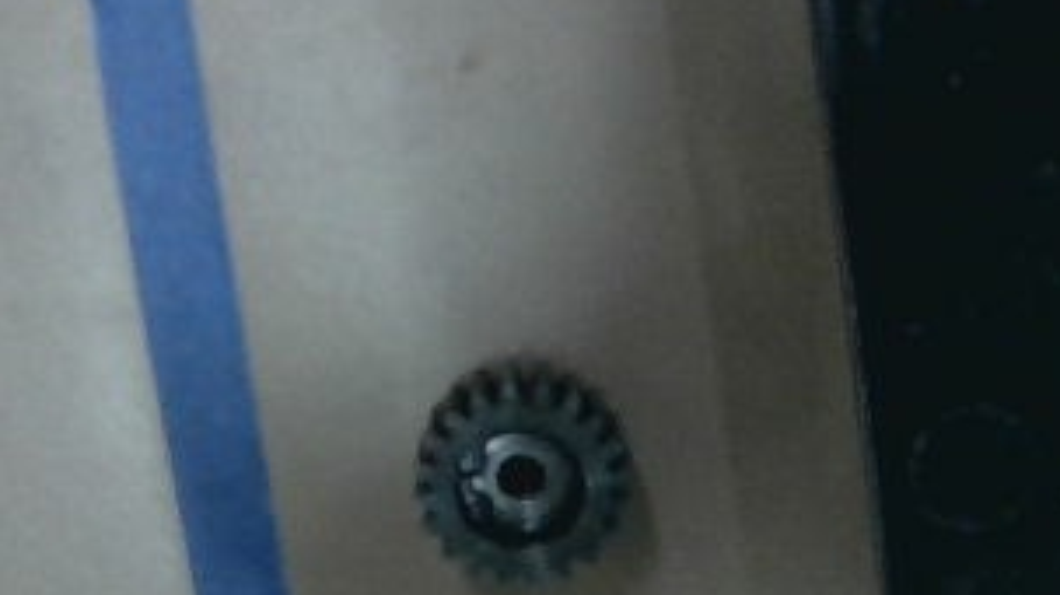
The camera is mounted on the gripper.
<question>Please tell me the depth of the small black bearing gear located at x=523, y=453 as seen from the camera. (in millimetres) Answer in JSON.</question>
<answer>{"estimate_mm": 163}</answer>
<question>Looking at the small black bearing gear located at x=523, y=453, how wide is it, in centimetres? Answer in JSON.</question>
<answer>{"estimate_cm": 2.2}</answer>
